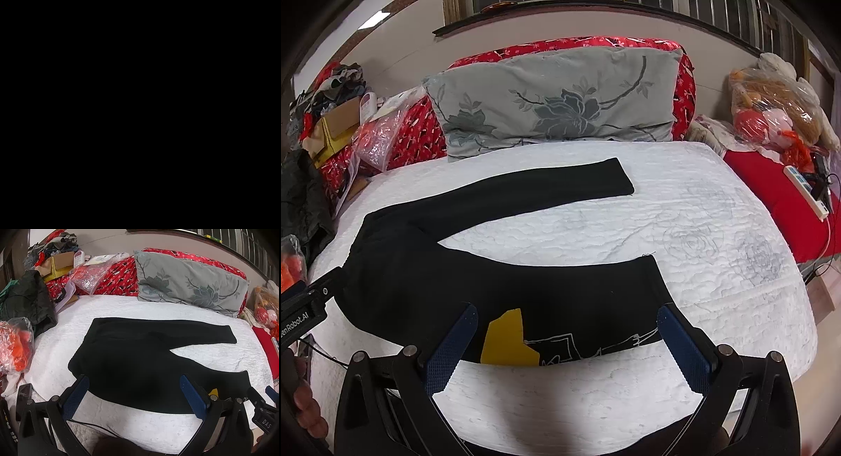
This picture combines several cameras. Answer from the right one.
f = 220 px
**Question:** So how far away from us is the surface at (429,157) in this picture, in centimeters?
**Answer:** 60.0 cm

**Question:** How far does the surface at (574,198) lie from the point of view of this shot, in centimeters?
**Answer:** 32.3 cm

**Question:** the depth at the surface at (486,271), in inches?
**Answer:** 9.4 in

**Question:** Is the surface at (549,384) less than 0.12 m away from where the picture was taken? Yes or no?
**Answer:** No

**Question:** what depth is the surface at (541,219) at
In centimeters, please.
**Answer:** 30.0 cm

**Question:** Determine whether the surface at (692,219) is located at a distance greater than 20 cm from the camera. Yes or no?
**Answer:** Yes

